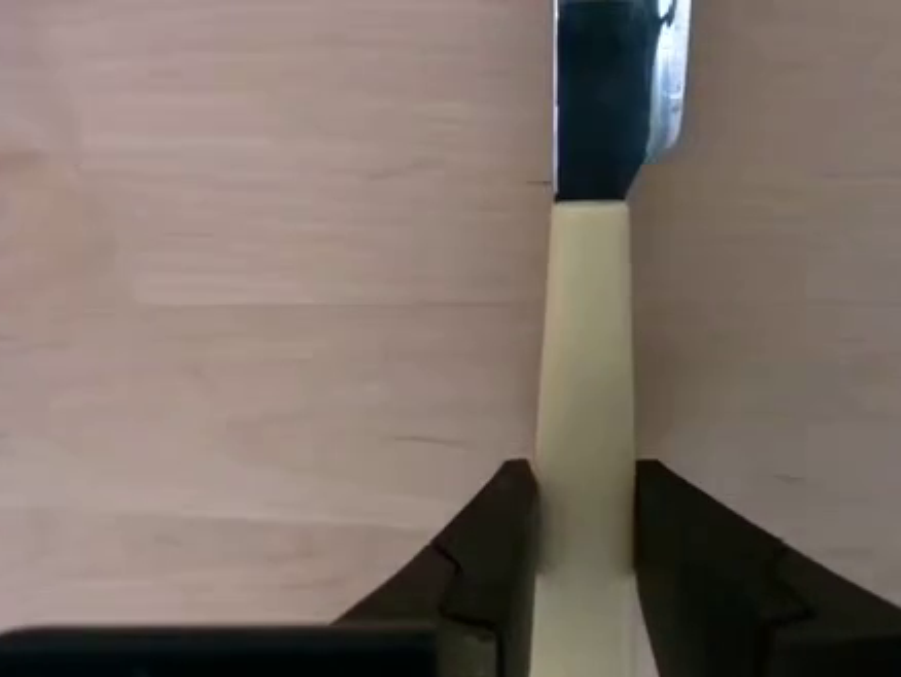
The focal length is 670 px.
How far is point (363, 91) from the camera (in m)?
0.099
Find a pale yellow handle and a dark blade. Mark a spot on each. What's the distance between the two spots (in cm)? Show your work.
Pale yellow handle: at (587, 371), depth ≈ 9.3 cm
Dark blade: at (603, 93), depth ≈ 8.1 cm
Gap across the image ≈ 3.4 cm
Depth gap = 9.3 − 8.1 = 1.2 cm
Distance = √(gap across the image² + depth gap²) = √(3.4² + 1.2²) = 3.6 cm
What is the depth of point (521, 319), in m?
0.113
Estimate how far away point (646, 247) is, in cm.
10.4
